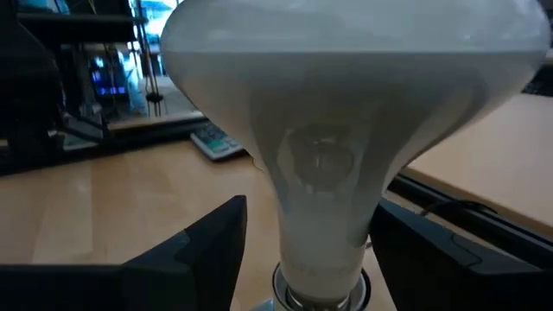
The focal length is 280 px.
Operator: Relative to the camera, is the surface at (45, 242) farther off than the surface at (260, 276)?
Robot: Yes
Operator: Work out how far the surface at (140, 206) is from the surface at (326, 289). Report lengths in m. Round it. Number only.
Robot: 0.26
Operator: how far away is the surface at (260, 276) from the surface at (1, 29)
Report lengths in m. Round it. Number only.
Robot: 0.40
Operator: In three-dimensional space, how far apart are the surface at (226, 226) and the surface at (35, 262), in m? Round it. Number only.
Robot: 0.25
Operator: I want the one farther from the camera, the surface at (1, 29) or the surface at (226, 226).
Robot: surface at (1, 29)
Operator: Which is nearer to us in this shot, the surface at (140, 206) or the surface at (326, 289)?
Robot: surface at (326, 289)
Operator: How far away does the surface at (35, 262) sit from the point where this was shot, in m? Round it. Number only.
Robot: 0.23
